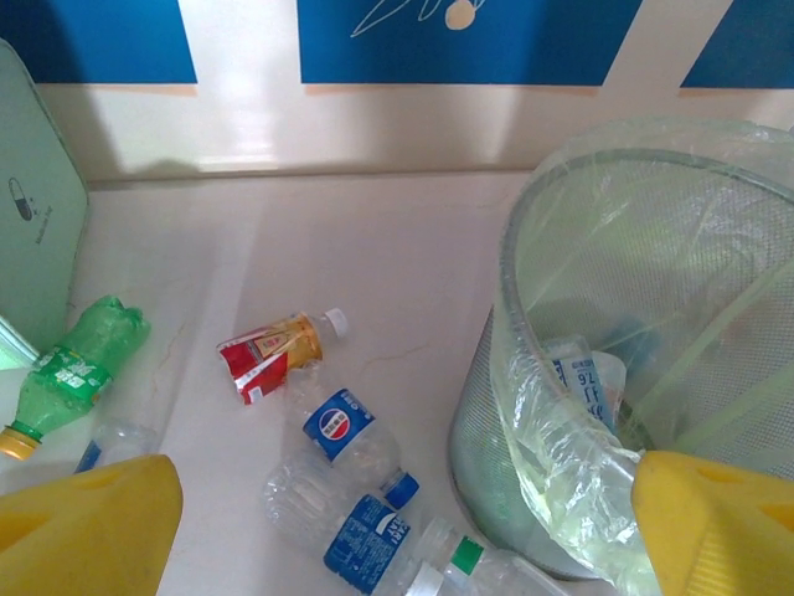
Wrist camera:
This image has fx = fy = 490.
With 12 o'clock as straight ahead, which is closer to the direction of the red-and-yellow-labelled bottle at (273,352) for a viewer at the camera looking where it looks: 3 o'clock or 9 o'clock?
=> 9 o'clock.
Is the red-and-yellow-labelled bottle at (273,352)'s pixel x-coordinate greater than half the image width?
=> No.
